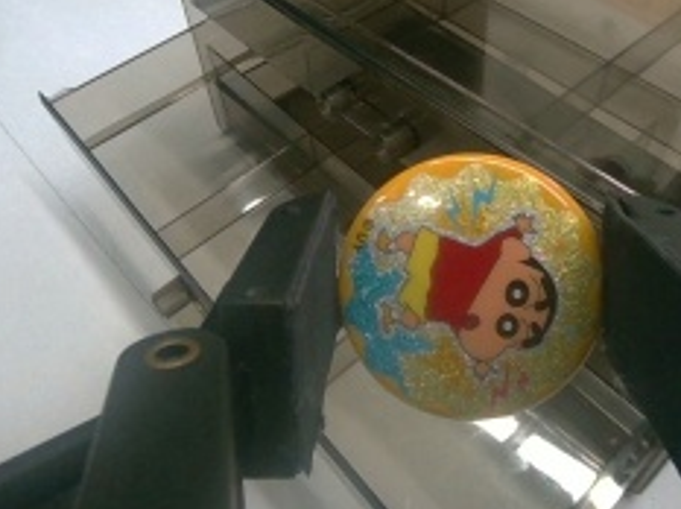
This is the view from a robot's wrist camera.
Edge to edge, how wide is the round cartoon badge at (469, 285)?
About 3.7 cm.
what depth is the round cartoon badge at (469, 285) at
About 8.8 cm.
